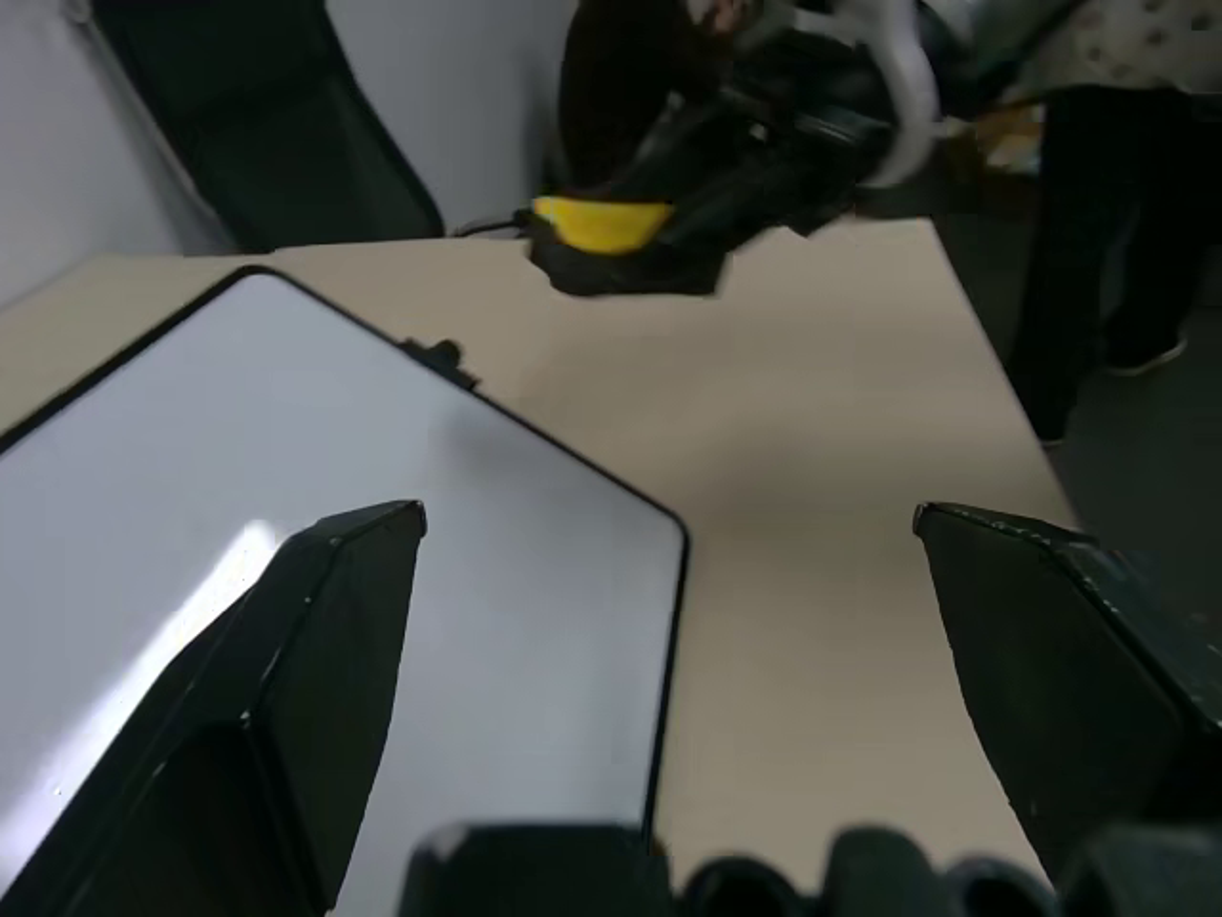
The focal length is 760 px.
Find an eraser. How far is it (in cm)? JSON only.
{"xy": [596, 224], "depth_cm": 24.2}
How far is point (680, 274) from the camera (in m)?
0.254
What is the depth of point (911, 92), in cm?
23.0
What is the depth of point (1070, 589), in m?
0.071
